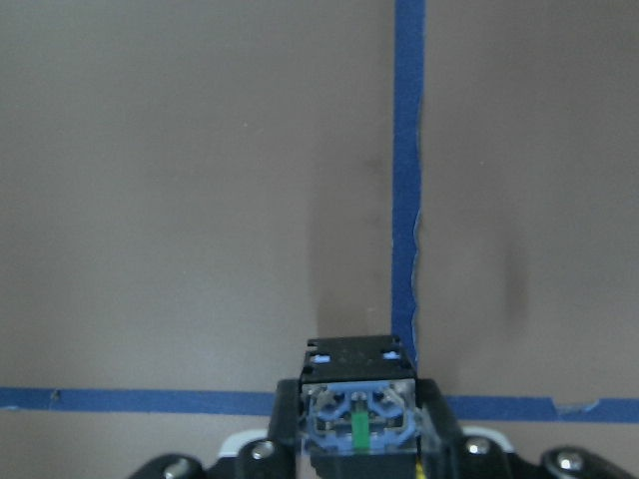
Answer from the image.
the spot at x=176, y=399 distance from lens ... 0.18 meters
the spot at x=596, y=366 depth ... 0.17 meters
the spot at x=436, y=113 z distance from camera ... 0.16 meters
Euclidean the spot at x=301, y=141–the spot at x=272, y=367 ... 0.09 meters
